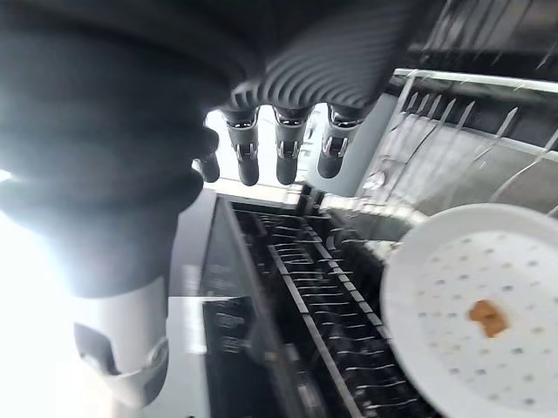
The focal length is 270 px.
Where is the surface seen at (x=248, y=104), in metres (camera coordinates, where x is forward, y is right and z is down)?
(0.090, -0.005, -0.038)

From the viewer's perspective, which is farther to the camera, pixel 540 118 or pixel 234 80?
pixel 540 118

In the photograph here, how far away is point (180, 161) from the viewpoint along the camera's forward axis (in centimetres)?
6.0

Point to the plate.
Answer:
(474, 305)

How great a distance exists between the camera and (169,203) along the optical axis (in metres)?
0.06

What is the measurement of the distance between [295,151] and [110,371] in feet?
0.46

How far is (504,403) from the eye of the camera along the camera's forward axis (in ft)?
0.70

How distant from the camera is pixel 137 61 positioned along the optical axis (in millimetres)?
46

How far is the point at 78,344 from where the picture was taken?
74 millimetres

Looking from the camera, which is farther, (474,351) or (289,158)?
(474,351)

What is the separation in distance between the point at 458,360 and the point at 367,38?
0.30m

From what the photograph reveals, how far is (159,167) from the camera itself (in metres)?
0.06

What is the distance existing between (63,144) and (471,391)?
32.4 cm

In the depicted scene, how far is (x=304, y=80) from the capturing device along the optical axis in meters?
0.08

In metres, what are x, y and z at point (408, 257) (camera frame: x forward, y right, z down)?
(0.312, 0.164, 0.040)

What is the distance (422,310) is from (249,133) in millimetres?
273

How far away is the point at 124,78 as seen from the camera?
0.05 meters

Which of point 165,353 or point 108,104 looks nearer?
point 108,104
